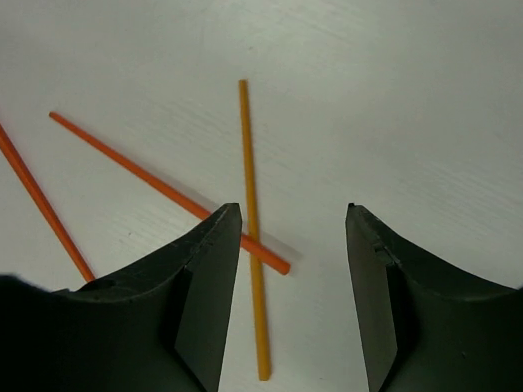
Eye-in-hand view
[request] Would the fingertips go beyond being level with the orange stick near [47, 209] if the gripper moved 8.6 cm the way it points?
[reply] Yes.
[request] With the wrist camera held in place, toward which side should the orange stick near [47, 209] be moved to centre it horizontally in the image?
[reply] Right.
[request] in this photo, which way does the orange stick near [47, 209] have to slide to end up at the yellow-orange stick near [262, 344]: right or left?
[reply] Right.
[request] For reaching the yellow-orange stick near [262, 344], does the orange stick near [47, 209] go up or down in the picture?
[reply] Down.
